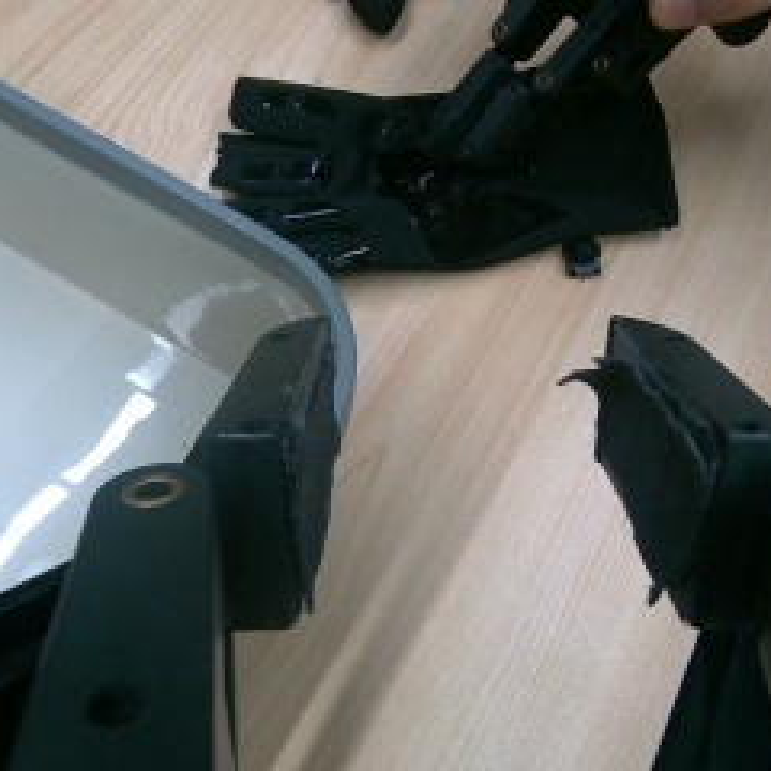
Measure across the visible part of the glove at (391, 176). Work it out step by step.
Real size ~ 18.6 cm
Endpoints: (213, 173), (673, 181)
Size in the image = sqrt((673 - 213)**2 + (181 - 173)**2) = 460 px
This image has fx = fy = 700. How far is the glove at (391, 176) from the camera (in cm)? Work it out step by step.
Distance = focal length * real size / size in the image = 700 * 18.6 / 460 = 28.3 cm
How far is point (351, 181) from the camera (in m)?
0.27
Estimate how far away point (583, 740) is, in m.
0.22
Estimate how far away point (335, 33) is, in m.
0.32
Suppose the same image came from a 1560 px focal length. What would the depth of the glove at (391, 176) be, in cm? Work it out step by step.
Distance = focal length * real size / size in the image = 1560 * 18.6 / 460 = 63.1 cm
